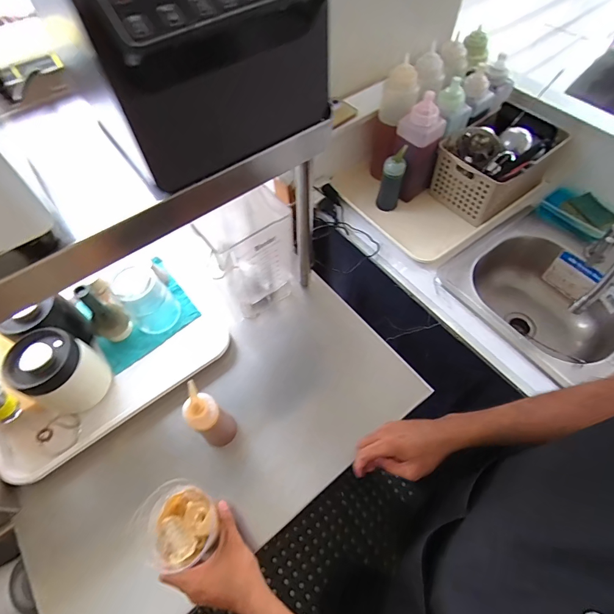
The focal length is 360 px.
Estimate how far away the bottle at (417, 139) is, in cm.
86.5
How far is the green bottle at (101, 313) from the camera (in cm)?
64.6
